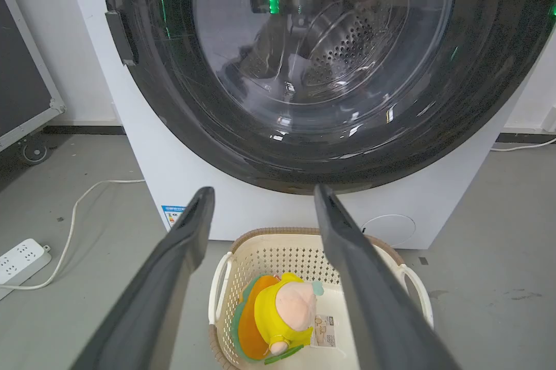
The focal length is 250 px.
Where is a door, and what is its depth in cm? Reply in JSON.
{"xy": [231, 133], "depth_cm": 37.7}
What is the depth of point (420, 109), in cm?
32.9
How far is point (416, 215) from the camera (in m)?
0.486
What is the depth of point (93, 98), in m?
0.995
